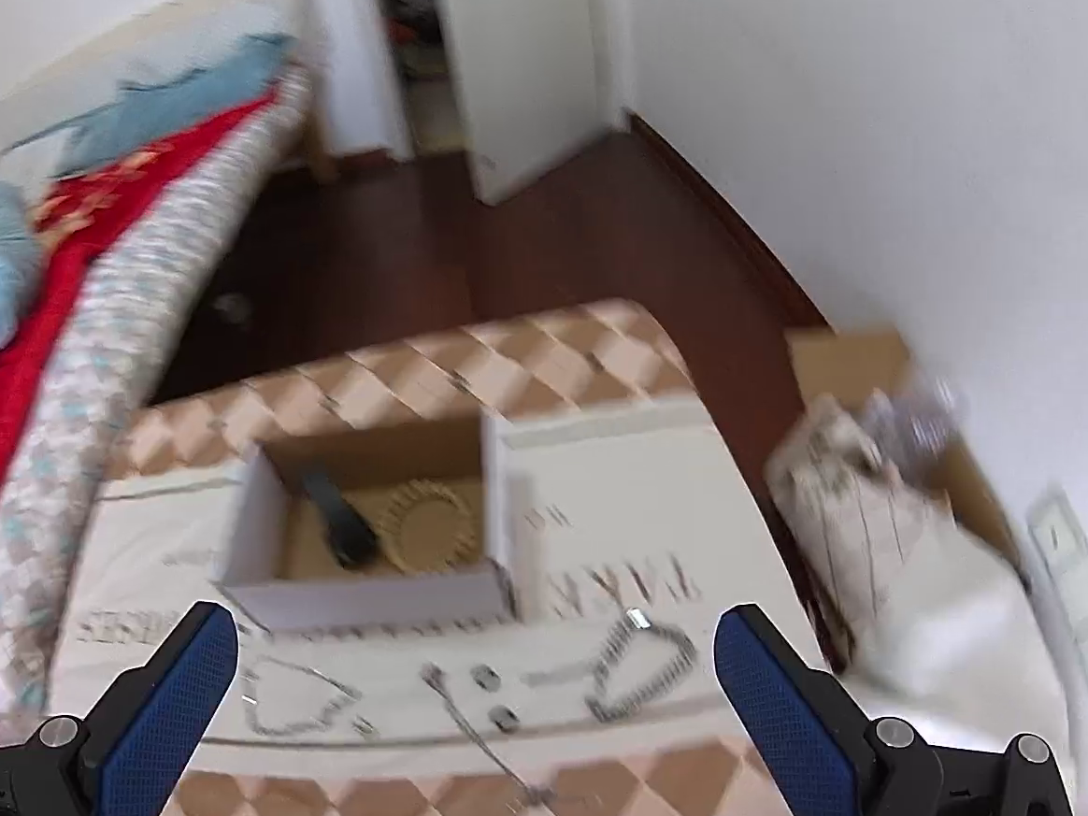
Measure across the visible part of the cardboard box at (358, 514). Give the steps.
Actual size ≈ 13.9 cm
Opposite edges: (351, 430), (369, 627)
Apparent size = √((369 - 351)² + (627 - 430)²) = 198 px
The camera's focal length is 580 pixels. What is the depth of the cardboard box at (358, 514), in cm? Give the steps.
Depth = focal length × actual size / apparent size = 580 × 13.9 / 198 = 40.7 cm
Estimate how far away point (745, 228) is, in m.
1.316
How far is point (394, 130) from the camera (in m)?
2.007
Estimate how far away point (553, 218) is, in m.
1.599
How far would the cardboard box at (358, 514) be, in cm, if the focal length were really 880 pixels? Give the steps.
Depth = focal length × actual size / apparent size = 880 × 13.9 / 198 = 61.8 cm
